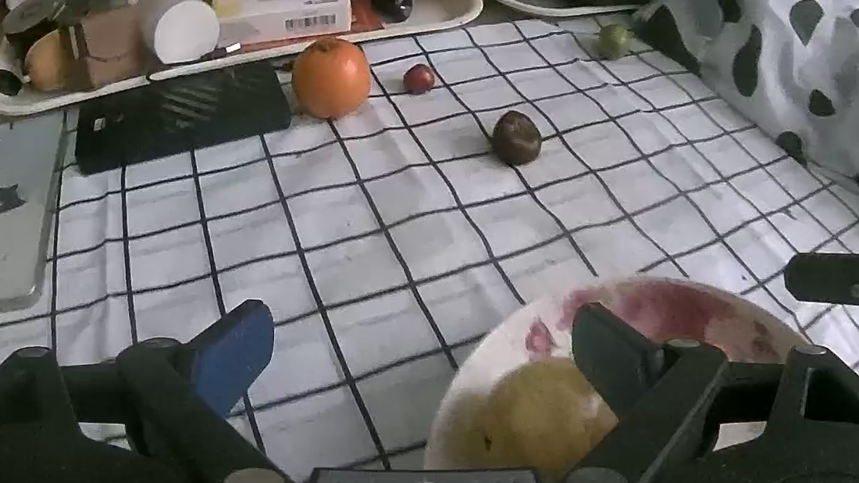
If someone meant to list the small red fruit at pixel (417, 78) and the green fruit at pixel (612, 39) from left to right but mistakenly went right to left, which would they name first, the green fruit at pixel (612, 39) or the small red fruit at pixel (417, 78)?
the green fruit
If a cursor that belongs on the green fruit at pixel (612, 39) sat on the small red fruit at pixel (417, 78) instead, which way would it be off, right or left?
left
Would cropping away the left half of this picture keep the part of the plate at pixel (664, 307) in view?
yes
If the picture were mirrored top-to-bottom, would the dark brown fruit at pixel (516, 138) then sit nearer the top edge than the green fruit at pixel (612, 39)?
yes
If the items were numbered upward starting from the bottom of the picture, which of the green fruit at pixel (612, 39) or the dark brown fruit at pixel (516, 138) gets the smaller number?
the dark brown fruit
